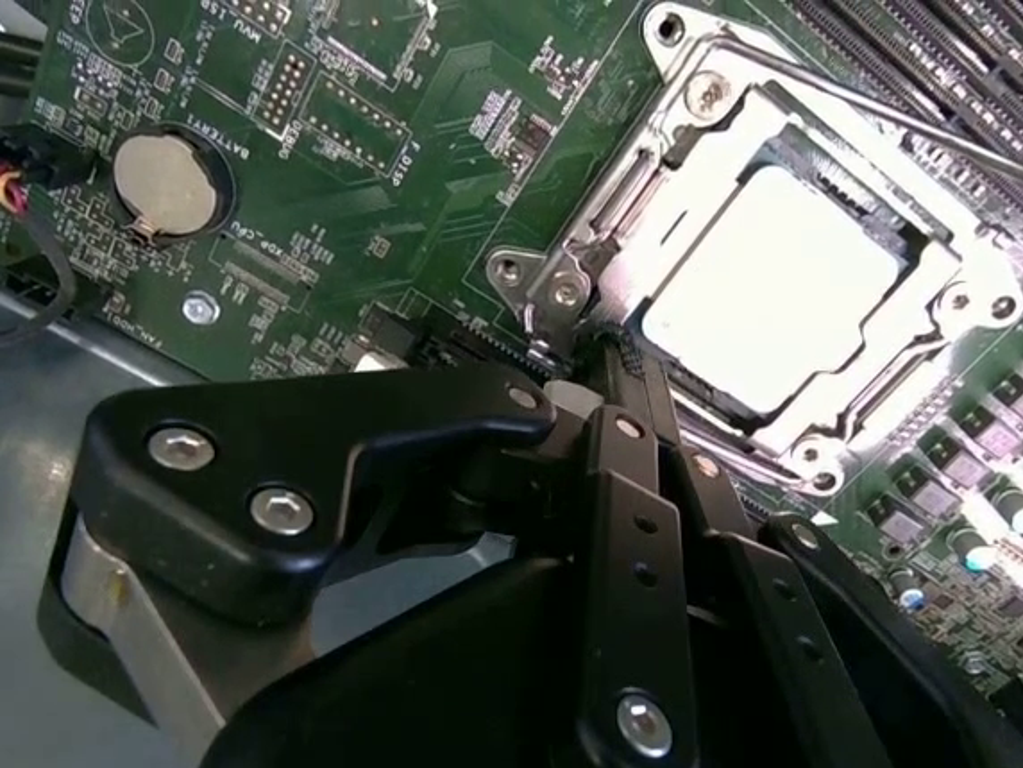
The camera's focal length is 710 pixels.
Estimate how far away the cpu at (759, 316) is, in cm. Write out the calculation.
Actual size ≈ 4.4 cm
Edges: (708, 381), (843, 212)
Size in the image = √((843 − 708)² + (381 − 212)²) = 216 px
Distance from the camera = focal length × actual size ÷ size in the image = 710 × 4.4 ÷ 216 = 14.5 cm
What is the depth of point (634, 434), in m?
0.120
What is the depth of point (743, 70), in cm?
13.2
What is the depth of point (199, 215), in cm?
14.4
